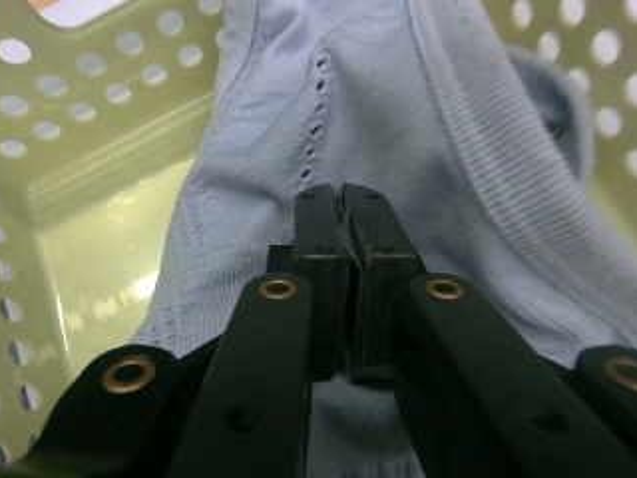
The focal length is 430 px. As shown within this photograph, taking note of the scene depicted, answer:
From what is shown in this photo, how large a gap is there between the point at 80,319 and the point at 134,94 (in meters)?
0.086

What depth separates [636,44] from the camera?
11.5 centimetres

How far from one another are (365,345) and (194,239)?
59mm

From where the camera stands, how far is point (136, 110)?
0.540 feet

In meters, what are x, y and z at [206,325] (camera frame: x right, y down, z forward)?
(-0.027, 0.021, 0.105)

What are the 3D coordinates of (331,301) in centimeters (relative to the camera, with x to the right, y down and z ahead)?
(0.3, 1.2, 8.5)

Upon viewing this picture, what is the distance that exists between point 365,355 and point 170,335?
0.050 m

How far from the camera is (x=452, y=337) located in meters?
0.066

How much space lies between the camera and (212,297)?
0.357ft

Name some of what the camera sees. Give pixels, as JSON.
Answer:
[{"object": "garment", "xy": [492, 158]}]

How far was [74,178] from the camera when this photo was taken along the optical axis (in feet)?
0.564

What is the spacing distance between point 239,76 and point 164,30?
3.5 cm

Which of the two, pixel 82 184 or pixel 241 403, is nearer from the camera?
pixel 241 403

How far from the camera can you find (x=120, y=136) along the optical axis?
171mm

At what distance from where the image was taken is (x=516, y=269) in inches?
4.34

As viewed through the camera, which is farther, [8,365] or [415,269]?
[8,365]

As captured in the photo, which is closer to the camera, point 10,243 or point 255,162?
point 255,162

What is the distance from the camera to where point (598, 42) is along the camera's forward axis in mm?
125
